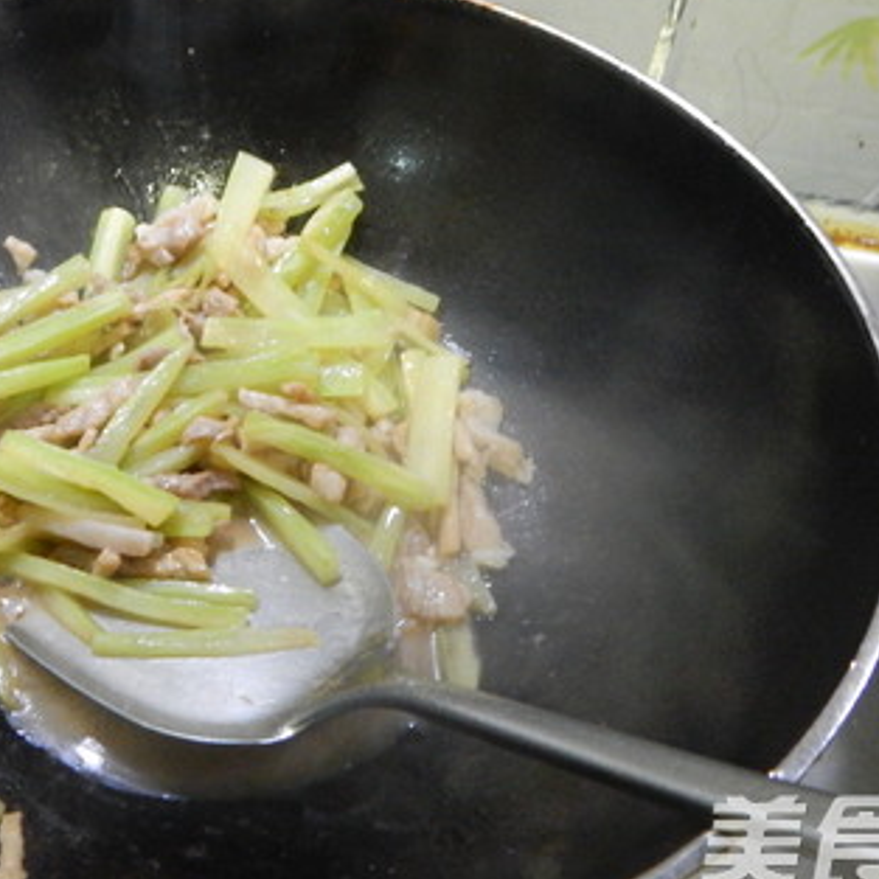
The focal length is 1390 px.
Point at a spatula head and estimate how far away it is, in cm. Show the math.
Pixel: (245, 675)
Edge pixels: (77, 689), (394, 616)
Apparent size = sqrt((394 - 77)**2 + (689 - 616)**2) = 325 px
Real size ~ 8.2 cm
Distance = focal length * real size / apparent size = 1390 * 8.2 / 325 = 35.1 cm
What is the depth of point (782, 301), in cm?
35.1
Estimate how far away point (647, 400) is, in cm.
38.4
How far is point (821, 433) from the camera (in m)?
0.331
